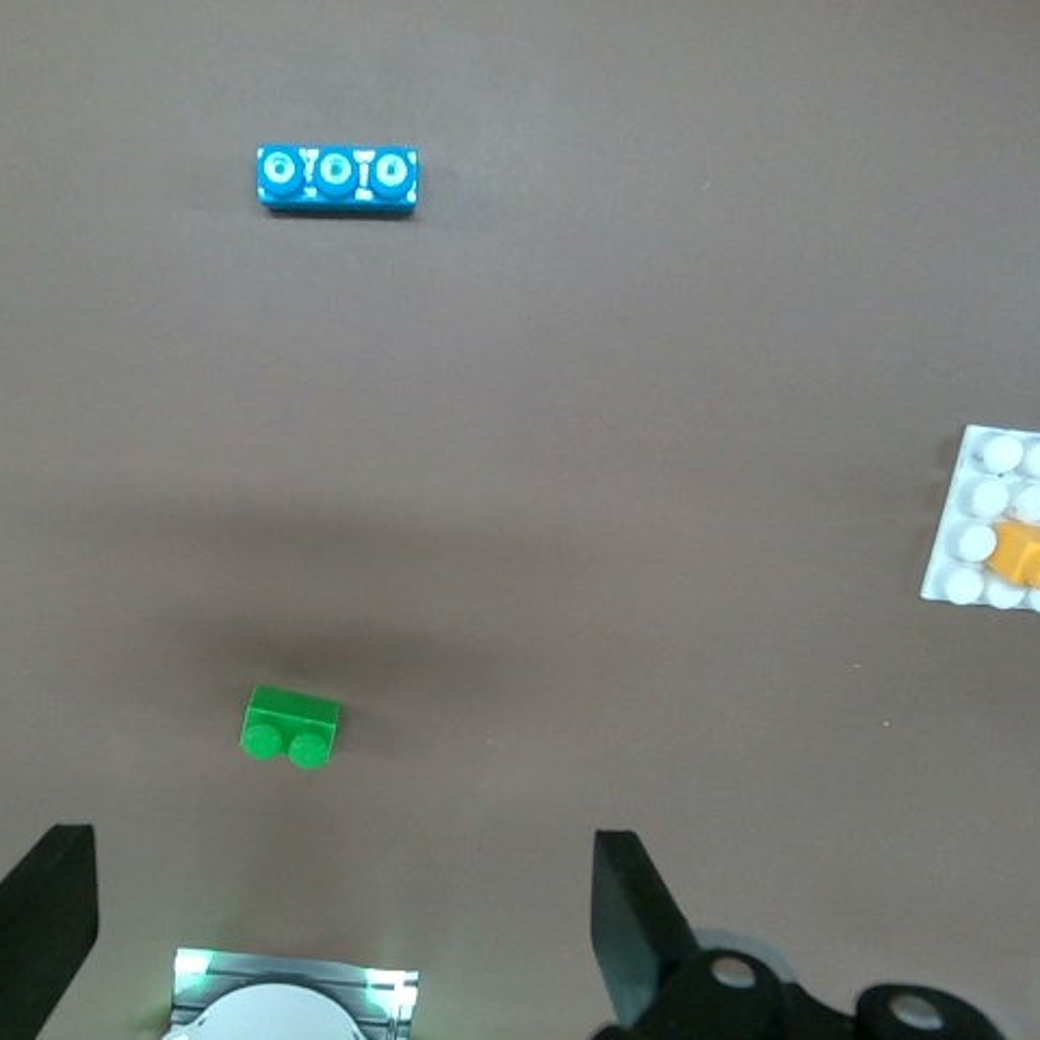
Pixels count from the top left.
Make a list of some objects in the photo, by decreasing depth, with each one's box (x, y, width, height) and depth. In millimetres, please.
1. green toy brick: [240, 687, 100, 82], 582 mm
2. blue toy brick: [256, 143, 162, 71], 481 mm

